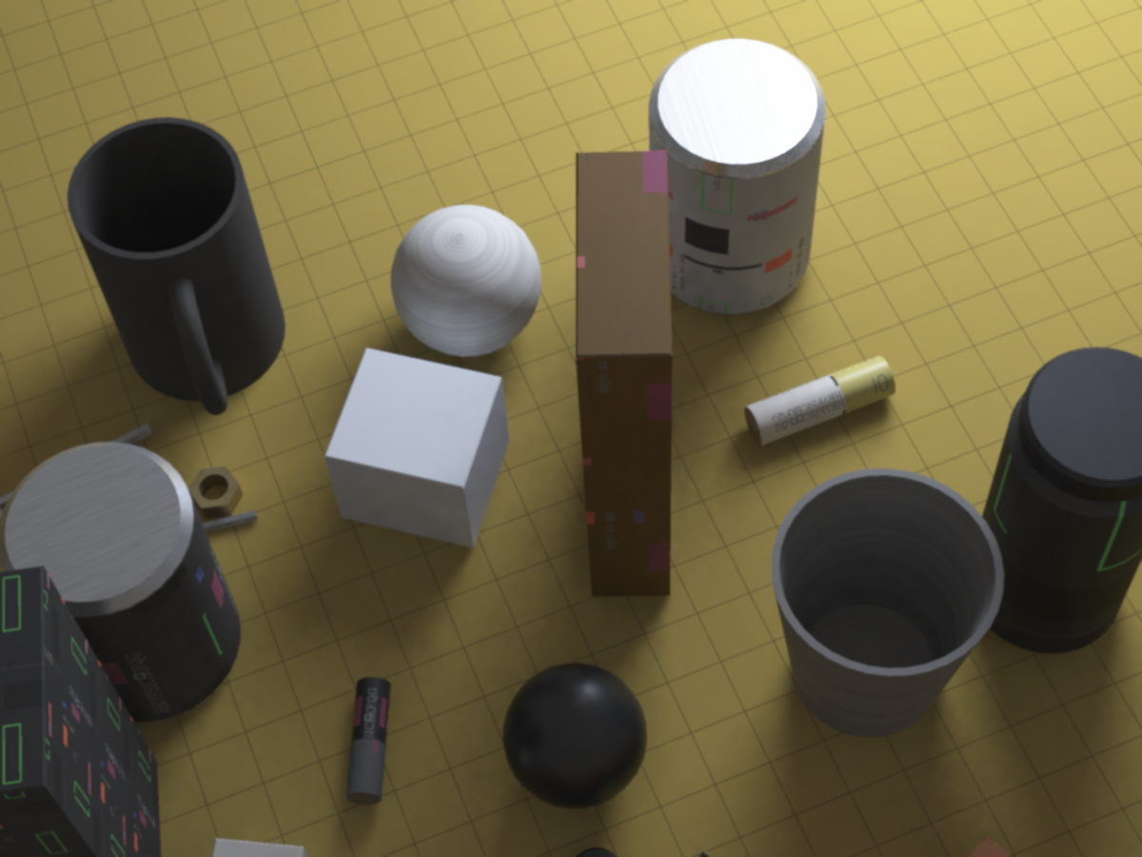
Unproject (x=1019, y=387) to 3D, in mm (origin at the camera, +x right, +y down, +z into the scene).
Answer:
(199, -18, 913)

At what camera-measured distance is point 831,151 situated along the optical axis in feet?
3.225

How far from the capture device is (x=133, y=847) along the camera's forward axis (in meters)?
0.767

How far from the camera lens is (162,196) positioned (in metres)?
0.906

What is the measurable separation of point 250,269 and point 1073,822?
40.7 centimetres

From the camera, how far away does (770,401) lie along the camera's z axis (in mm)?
894

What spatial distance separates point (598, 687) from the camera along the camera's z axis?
0.791 meters

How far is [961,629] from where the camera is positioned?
80.5 centimetres

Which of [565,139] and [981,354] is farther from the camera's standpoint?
[565,139]

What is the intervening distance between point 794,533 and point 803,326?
171 mm

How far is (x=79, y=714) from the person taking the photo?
0.706m

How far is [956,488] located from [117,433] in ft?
1.216

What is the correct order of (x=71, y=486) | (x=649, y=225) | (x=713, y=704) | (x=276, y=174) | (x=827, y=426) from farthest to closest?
(x=276, y=174), (x=827, y=426), (x=713, y=704), (x=71, y=486), (x=649, y=225)

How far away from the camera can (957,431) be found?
90.3cm

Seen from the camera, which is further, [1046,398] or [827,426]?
[827,426]

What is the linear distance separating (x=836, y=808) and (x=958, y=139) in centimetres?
34.2

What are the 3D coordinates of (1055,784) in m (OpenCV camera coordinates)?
(0.193, 0.141, 0.820)
